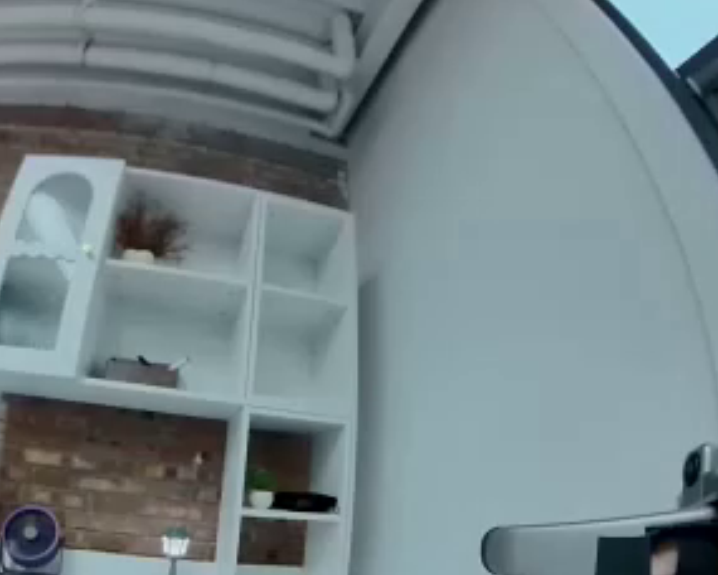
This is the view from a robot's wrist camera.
The spot at 442,336 lies at roughly 109.8 cm from the camera.
The distance from the camera to the spot at 381,321 is 137.9 cm.
The distance separating the spot at 535,465 and the spot at 323,319 is roughly 68.9 cm.
The spot at 56,104 lies at roughly 135.3 cm from the camera.
